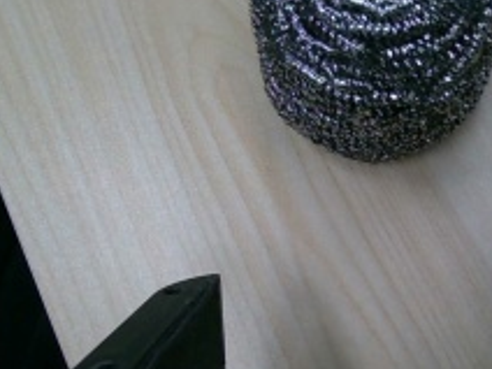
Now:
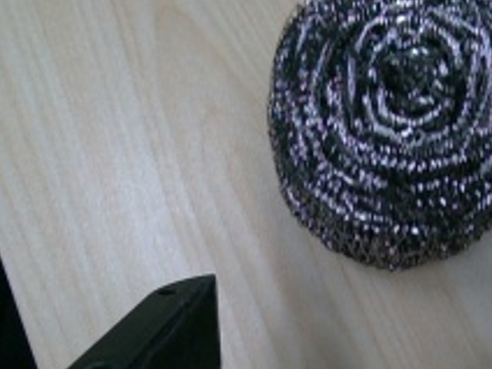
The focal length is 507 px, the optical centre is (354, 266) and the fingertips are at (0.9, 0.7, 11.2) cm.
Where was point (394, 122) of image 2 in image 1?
out of view
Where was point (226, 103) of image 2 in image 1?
[211, 26]
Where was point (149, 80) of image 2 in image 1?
[136, 9]
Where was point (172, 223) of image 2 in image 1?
[164, 140]
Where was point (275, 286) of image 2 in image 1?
[274, 212]
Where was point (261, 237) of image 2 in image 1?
[249, 146]
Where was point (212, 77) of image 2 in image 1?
[196, 2]
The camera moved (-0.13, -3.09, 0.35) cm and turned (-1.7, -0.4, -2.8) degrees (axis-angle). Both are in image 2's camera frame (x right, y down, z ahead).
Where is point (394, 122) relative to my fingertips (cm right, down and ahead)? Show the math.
Match in image 1: out of view, so can't triangulate
Depth ≈ 9.6 cm
Right of the camera = (x - centre x) · depth / focal length = (394 - 354) · 9.6 / 507 = 0.8 cm
Down from the camera = (y - centre y) · depth / focal length = (122 - 266) · 9.6 / 507 = -2.7 cm
Offset = (right, down, depth) - fingertips = (0.8, -2.7, 9.6) - (0.9, 0.7, 11.2) = (-0.1, -3.4, -1.6) cm
Between the fingers? no
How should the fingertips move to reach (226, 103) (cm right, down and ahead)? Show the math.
Match in image 1: (211, 26)
Lens distortion: small
Without the rotation = (211, 26) rotated by (1.7, 0.4, 2.8) degrees = (225, 1)
Shift in y = 1 - 103 = -102 px
Pixels from centre = 1 - 266 = -265 px
Depth = (focal length · move down - pixels from centre · move ahead) / shift = (507 · (-3.09) - (-265) · 0.35) / (-102) = (-1566.63 - (-92.75)) / (-102) = -1473.88 / (-102) = 14.4 cm
Right of the camera = (x - centre x) · depth / focal length = (226 - 354) · 14.4 / 507 = -3.6 cm
Down from the camera = (y - centre y) · depth / focal length = (103 - 266) · 14.4 / 507 = -4.6 cm
Offset = (right, down, depth) - fingertips = (-3.6, -4.6, 14.4) - (0.9, 0.7, 11.2) = (-4.5, -5.3, 3.2) cm
Between the fingers? no
